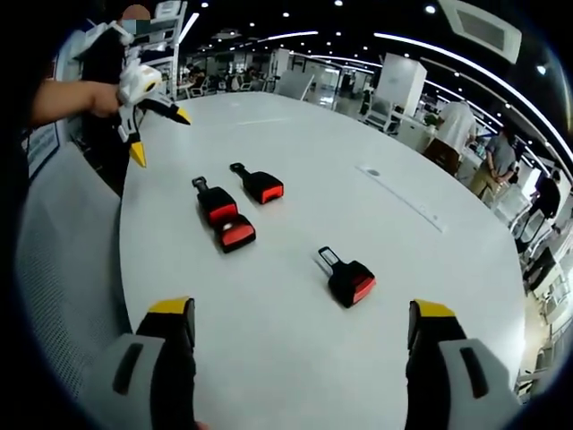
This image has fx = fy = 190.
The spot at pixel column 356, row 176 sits 18.0 inches from the camera.
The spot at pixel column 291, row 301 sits 8.3 inches from the camera.
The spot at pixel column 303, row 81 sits 55.6 inches from the camera.
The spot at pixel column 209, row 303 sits 7.5 inches from the camera.
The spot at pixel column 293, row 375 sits 5.7 inches from the camera.
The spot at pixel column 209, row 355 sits 5.8 inches from the camera.
